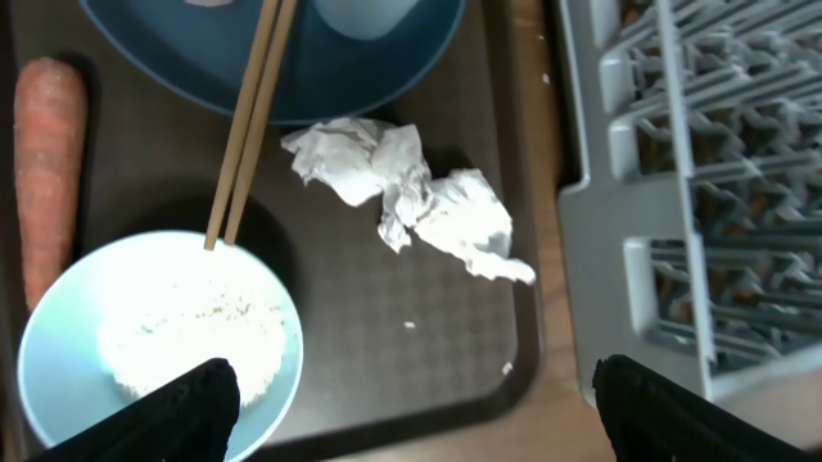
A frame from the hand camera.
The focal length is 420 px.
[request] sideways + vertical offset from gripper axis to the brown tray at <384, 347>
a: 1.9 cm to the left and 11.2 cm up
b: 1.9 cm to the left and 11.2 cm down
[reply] b
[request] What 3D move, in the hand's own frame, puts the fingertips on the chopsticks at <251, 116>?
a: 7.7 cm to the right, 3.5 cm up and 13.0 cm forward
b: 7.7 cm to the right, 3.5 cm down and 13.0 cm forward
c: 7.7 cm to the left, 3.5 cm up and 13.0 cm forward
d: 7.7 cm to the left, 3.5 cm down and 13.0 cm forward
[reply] c
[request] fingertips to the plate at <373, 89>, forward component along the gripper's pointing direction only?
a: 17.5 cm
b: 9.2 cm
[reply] a
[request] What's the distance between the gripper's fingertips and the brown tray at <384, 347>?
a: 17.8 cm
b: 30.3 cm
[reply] a
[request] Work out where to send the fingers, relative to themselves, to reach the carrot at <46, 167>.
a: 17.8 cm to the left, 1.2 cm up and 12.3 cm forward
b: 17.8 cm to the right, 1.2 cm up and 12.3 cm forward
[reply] a
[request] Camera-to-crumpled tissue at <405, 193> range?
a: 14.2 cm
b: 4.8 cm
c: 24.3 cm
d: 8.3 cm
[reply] c
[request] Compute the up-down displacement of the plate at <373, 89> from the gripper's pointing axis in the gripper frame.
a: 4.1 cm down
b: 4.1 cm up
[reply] b
